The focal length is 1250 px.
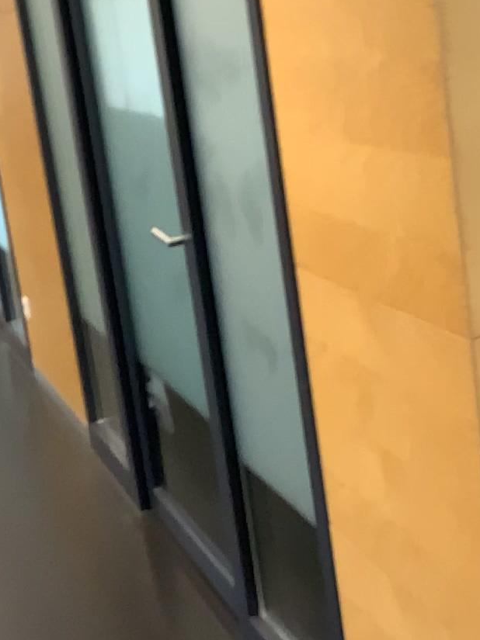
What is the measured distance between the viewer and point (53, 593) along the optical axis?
346 cm

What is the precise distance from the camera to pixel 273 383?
2.52 metres

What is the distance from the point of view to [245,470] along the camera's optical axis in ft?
9.57

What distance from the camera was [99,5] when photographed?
3.34 meters

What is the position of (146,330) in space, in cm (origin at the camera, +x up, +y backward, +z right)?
(-3, -350, -26)

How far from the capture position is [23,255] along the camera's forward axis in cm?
459

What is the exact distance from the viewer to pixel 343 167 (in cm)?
192

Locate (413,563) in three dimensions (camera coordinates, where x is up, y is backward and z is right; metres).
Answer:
(-0.38, -2.01, 0.27)

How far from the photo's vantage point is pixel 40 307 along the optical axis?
462cm

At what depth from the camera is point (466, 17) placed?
158cm

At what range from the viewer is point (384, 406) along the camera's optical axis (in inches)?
77.1

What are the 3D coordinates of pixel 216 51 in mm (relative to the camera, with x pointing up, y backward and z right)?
(528, -2430, -47)
